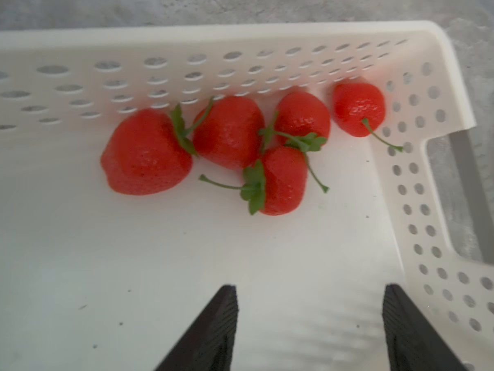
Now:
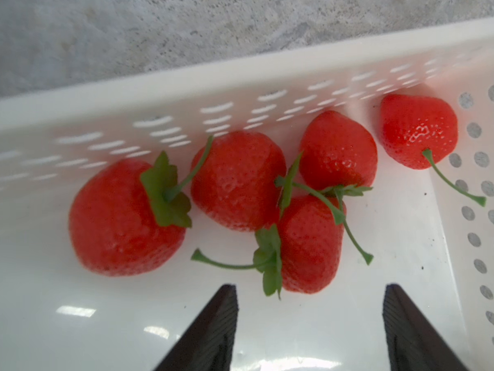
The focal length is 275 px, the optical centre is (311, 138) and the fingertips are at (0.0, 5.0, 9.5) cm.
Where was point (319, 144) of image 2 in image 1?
[289, 107]
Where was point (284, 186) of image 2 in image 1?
[265, 134]
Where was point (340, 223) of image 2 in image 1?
[305, 164]
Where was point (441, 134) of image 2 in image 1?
[374, 107]
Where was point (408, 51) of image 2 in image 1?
[342, 34]
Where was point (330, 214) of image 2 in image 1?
[297, 155]
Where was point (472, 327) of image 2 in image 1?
[405, 262]
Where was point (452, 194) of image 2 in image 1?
[386, 157]
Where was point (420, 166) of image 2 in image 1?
[362, 133]
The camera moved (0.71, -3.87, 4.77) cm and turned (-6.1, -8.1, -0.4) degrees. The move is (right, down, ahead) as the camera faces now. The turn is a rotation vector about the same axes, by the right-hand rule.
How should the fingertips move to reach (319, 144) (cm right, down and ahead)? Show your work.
Same point in image 1: (289, 107)
Lens distortion: small
Without the rotation = (289, 107) rotated by (6.1, 8.1, 0.4) degrees = (328, 77)
Disparity in y = 77 - 144 = -67 px
Pixels from centre = 77 - 138 = -61 px
Depth = (focal length * move down - pixels from centre * move ahead) / disparity = (275 * (-3.87) - (-61) * 4.77) / (-67) = (-1064.25 - (-290.97)) / (-67) = -773.28 / (-67) = 11.5 cm
Right of the camera = (x - centre x) * depth / focal length = (319 - 311) * 11.5 / 275 = 0.3 cm
Down from the camera = (y - centre y) * depth / focal length = (144 - 138) * 11.5 / 275 = 0.3 cm
Offset = (right, down, depth) - fingertips = (0.3, 0.3, 11.5) - (0.0, 5.0, 9.5) = (0.3, -4.7, 2.0) cm
Would closing now pinch that exact spot? no
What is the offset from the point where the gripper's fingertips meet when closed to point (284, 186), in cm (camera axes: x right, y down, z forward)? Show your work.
Same point in image 1: (265, 134)
Lens distortion: small
Without the rotation = (265, 134) rotated by (6.1, 8.1, 0.4) degrees = (304, 105)
Disparity in y = 105 - 186 = -81 px
Pixels from centre = 105 - 138 = -33 px
Depth = (focal length * move down - pixels from centre * move ahead) / disparity = (275 * (-3.87) - (-33) * 4.77) / (-81) = (-1064.25 - (-157.41)) / (-81) = -906.84 / (-81) = 11.2 cm
Right of the camera = (x - centre x) * depth / focal length = (284 - 311) * 11.2 / 275 = -1.1 cm
Down from the camera = (y - centre y) * depth / focal length = (186 - 138) * 11.2 / 275 = 2.0 cm
Offset = (right, down, depth) - fingertips = (-1.1, 2.0, 11.2) - (0.0, 5.0, 9.5) = (-1.1, -3.0, 1.7) cm
Would closing now pinch that exact spot? no
